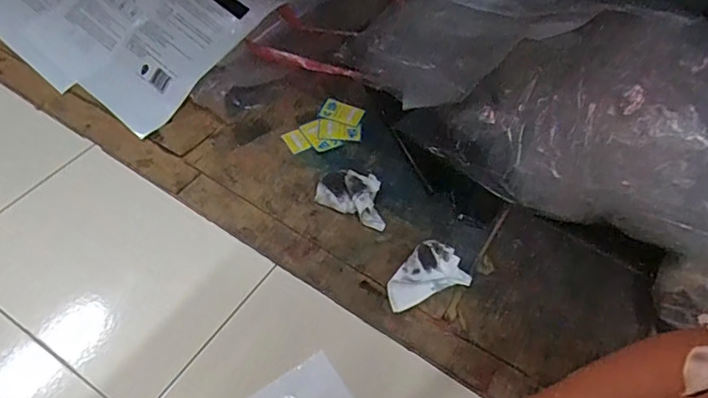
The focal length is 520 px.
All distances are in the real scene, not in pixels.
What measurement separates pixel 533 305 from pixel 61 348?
0.513m

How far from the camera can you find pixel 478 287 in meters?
0.613

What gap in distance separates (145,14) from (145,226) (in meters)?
0.350

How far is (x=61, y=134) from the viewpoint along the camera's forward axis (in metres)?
0.718

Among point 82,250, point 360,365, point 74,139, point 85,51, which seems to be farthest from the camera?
point 85,51

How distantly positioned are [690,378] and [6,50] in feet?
3.065

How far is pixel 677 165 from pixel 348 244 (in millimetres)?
362

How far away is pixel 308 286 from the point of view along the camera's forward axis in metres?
0.603

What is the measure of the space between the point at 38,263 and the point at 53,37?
0.400 metres

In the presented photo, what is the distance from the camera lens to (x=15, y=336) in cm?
53.9

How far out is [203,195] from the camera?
66.7 centimetres

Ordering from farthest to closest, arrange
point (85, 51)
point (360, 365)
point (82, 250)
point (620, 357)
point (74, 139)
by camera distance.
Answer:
point (85, 51)
point (74, 139)
point (82, 250)
point (360, 365)
point (620, 357)

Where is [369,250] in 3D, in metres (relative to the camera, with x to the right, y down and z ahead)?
(0.019, 0.063, 0.636)

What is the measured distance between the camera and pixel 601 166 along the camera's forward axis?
0.587 meters

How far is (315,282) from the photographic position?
1.989 feet

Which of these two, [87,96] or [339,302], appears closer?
[339,302]

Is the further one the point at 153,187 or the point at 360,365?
the point at 153,187

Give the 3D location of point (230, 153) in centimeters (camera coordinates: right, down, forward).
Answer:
(-16.7, -6.1, 71.0)

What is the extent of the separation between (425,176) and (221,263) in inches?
11.29

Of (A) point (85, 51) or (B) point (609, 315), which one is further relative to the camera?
(A) point (85, 51)

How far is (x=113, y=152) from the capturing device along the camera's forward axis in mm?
699

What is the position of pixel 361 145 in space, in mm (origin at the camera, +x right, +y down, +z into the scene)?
(11, -74, 727)

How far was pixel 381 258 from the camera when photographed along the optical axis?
0.631 metres
